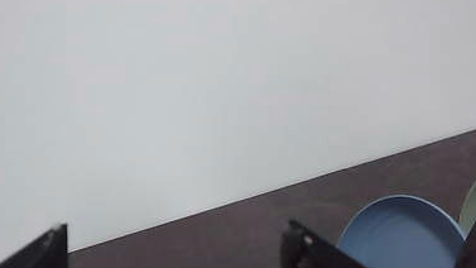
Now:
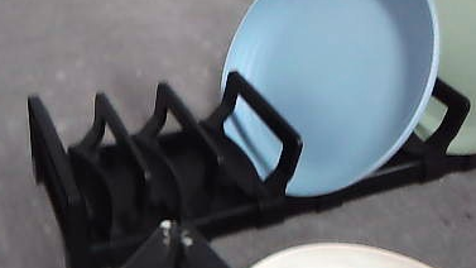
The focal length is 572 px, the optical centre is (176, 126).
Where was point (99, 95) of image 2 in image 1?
out of view
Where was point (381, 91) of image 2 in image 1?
out of view
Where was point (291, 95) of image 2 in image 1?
out of view
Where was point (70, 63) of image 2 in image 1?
out of view
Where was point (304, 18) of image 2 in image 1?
[383, 251]
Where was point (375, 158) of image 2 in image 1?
out of view
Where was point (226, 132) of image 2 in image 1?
out of view
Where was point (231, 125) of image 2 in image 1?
out of view
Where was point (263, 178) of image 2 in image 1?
out of view
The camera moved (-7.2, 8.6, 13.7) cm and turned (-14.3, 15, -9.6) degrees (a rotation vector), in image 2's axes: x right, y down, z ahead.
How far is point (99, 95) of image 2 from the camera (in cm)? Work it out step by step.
Match in image 1: out of view, so can't triangulate
Estimated depth: about 44.3 cm
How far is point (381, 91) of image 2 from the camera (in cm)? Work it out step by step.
Match in image 1: out of view, so can't triangulate
Estimated depth: about 41.7 cm
